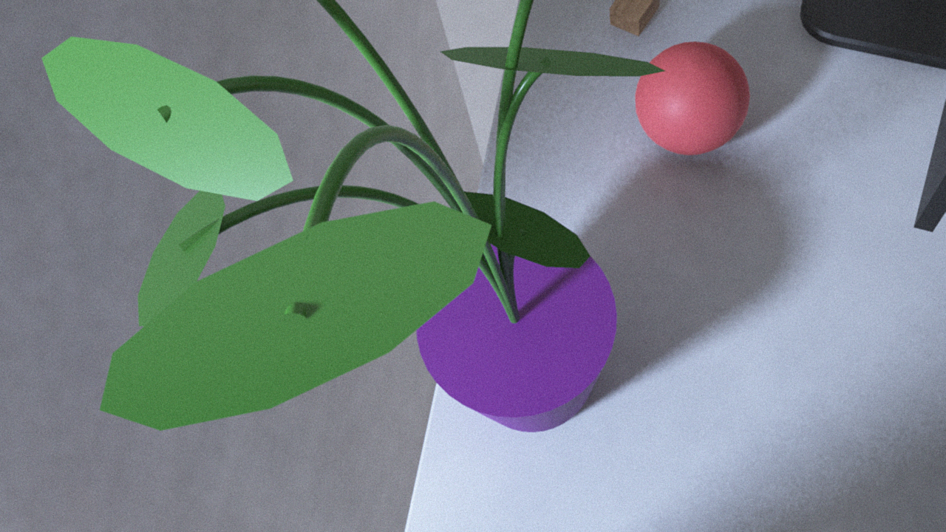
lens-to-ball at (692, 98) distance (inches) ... 21.2
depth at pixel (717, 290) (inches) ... 21.9
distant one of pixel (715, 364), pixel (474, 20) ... pixel (474, 20)
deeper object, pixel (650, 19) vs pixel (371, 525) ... pixel (371, 525)
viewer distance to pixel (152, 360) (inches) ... 6.6
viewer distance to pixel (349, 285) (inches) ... 6.6
